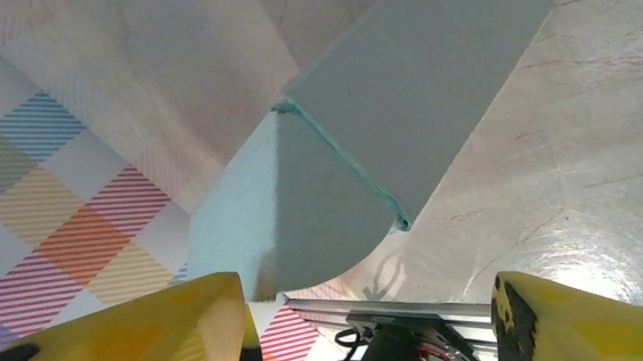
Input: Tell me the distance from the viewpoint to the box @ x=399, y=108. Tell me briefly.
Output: 4.3 inches, roughly.
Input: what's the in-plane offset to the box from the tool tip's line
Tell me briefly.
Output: Move the gripper 0.3 inches right and 1.1 inches up.
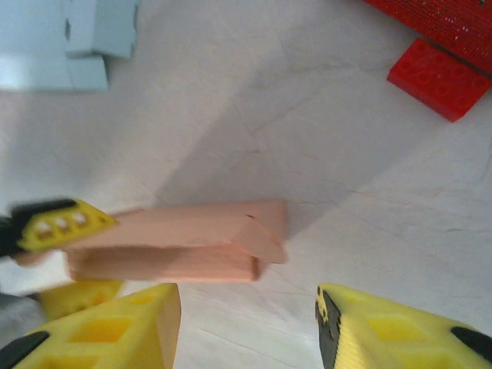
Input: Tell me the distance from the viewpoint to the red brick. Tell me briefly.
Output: 8.8 inches, roughly.
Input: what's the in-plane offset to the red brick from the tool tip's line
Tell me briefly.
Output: Move the gripper 5.6 inches right and 1.8 inches up.
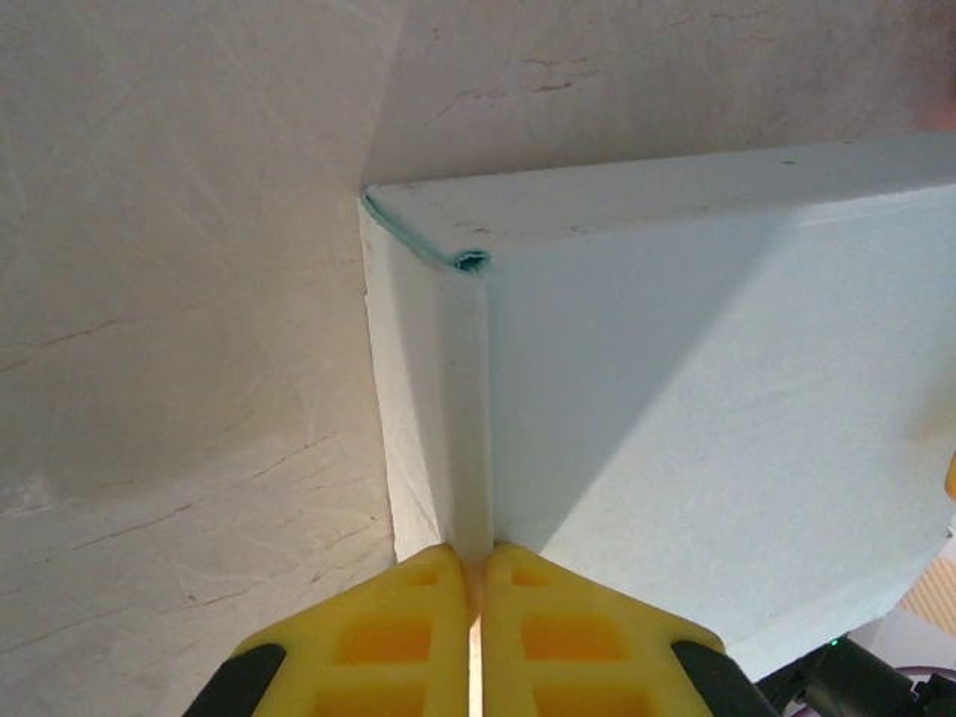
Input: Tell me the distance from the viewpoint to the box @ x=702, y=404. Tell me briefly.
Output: 4.3 inches, roughly.
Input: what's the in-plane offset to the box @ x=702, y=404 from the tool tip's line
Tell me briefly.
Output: Move the gripper 1.7 inches right and 0.7 inches up.
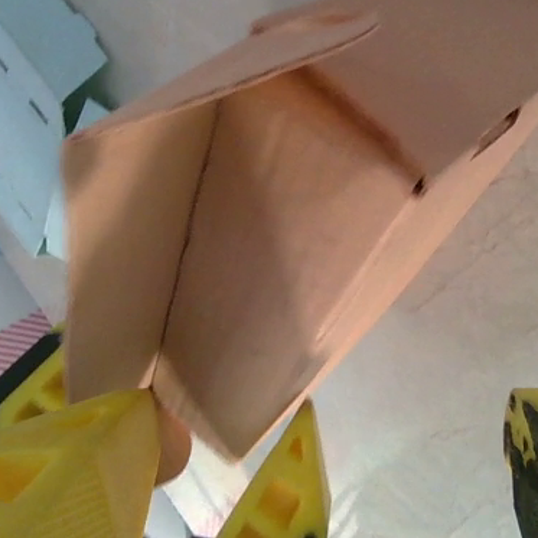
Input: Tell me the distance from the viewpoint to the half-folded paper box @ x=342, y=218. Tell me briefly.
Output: 3.8 inches, roughly.
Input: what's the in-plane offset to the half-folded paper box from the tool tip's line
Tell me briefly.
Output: Move the gripper 0.1 inches right and 1.1 inches up.
